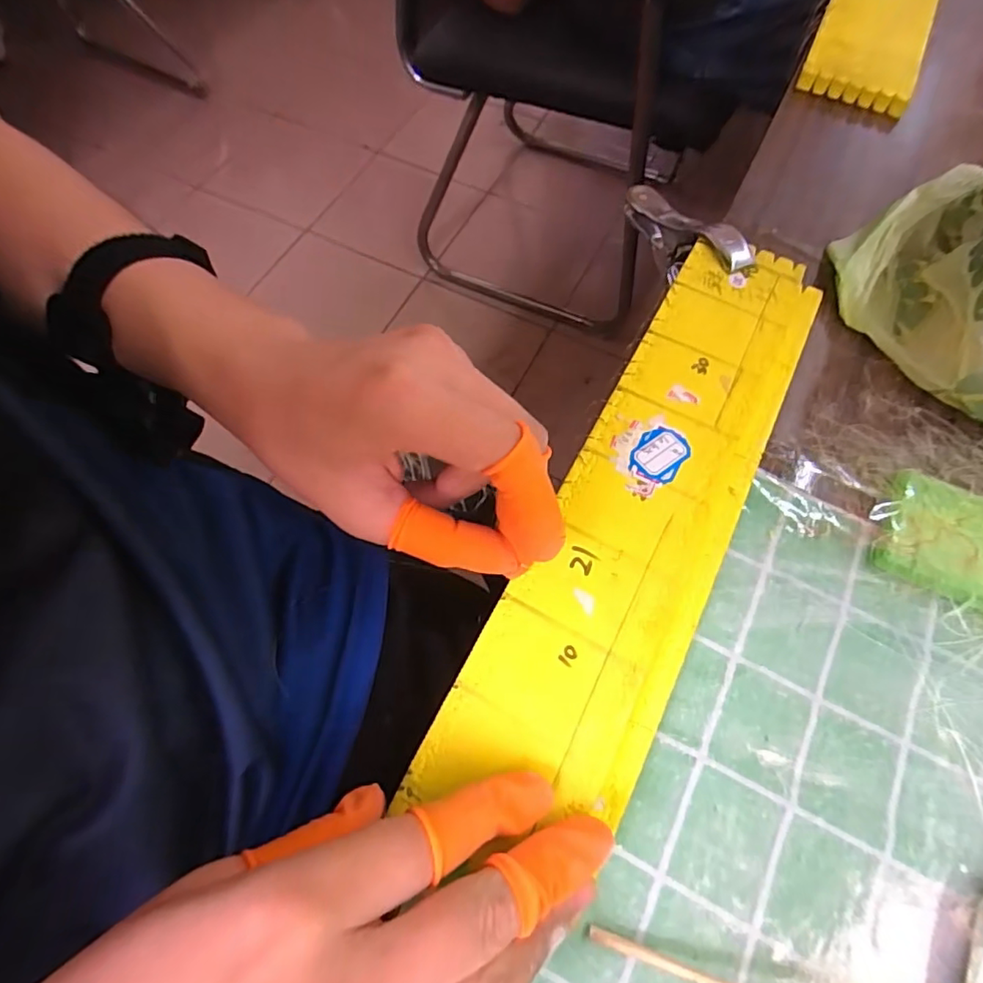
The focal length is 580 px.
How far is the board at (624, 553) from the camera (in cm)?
27.5
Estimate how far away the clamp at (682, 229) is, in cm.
37.2
